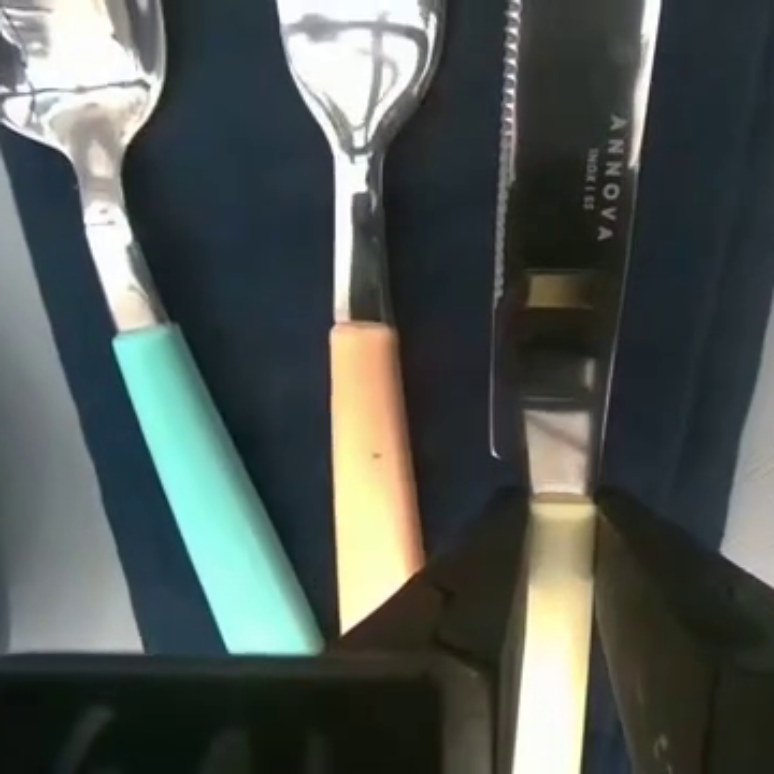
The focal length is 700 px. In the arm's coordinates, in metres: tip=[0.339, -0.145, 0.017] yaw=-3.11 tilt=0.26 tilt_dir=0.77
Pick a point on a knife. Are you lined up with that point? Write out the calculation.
Knife: pixel (568, 67)
Spot straight below the gripper: (556, 512)
Error right in the picture ≈ -0.002 m
Error up in the picture ≈ 0.062 m
Picture right, in the arm's axes = (cos(yaw), sin(yaw)) = (cos(-3.11), sin(-3.11)) = (-1.000, -0.032)
Picture up, in the arm's axes = (-sin(yaw), cos(yaw)) = (0.032, -1.000)
Move = error right × picture right + error up × picture up = -0.002 × (-1.000, -0.032) + 0.062 × (0.032, -1.000) = (0.004, -0.062) m
Goal = tip + move = (0.339, -0.145) + (0.004, -0.062) = (0.343, -0.207) m
Length of the move = √(0.004² + (-0.062)²) = 0.062 m
Lined up (within 0.02 m)? 0.062 ≥ 0.02, so no
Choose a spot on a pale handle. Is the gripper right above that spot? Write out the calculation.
Pale handle: pixel (379, 545)
Spot straight below the gripper: (556, 512)
Error right in the picture ≈ -0.027 m
Error up in the picture ≈ -0.007 m
Picture right, in the arm's axes = (cos(yaw), sin(yaw)) = (cos(-3.11), sin(-3.11)) = (-1.000, -0.032)
Picture up, in the arm's axes = (-sin(yaw), cos(yaw)) = (0.032, -1.000)
Move = error right × picture right + error up × picture up = -0.027 × (-1.000, -0.032) + (-0.007) × (0.032, -1.000) = (0.027, 0.008) m
Goal = tip + move = (0.339, -0.145) + (0.027, 0.008) = (0.366, -0.137) m
Length of the move = √(0.027² + 0.008²) = 0.028 m
Lined up (within 0.02 m)? 0.028 ≥ 0.02, so no
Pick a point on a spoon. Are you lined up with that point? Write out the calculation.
Spoon: pixel (52, 61)
Spot straight below the gripper: (556, 512)
Error right in the picture ≈ -0.071 m
Error up in the picture ≈ 0.062 m
Picture right, in the arm's axes = (cos(yaw), sin(yaw)) = (cos(-3.11), sin(-3.11)) = (-1.000, -0.032)
Picture up, in the arm's axes = (-sin(yaw), cos(yaw)) = (0.032, -1.000)
Move = error right × picture right + error up × picture up = -0.071 × (-1.000, -0.032) + 0.062 × (0.032, -1.000) = (0.073, -0.060) m
Goal = tip + move = (0.339, -0.145) + (0.073, -0.060) = (0.412, -0.205) m
Length of the move = √(0.073² + (-0.060)²) = 0.094 m
Lined up (within 0.02 m)? 0.094 ≥ 0.02, so no
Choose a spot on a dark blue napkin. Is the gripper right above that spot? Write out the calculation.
Dark blue napkin: pixel (231, 168)
Spot straight below the gripper: (556, 512)
Error right in the picture ≈ -0.052 m
Error up in the picture ≈ 0.048 m
Picture right, in the arm's axes = (cos(yaw), sin(yaw)) = (cos(-3.11), sin(-3.11)) = (-1.000, -0.032)
Picture up, in the arm's axes = (-sin(yaw), cos(yaw)) = (0.032, -1.000)
Move = error right × picture right + error up × picture up = -0.052 × (-1.000, -0.032) + 0.048 × (0.032, -1.000) = (0.054, -0.046) m
Goal = tip + move = (0.339, -0.145) + (0.054, -0.046) = (0.393, -0.191) m
Length of the move = √(0.054² + (-0.046)²) = 0.071 m
Lined up (within 0.02 m)? 0.071 ≥ 0.02, so no
